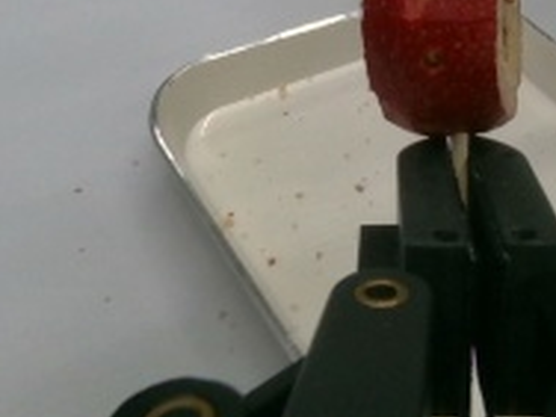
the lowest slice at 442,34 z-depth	3.3 in
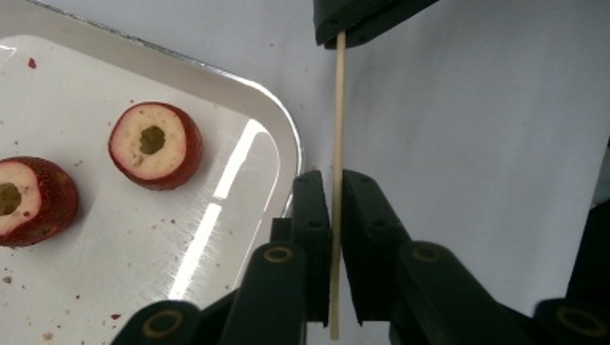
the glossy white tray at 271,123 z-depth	5.2 in
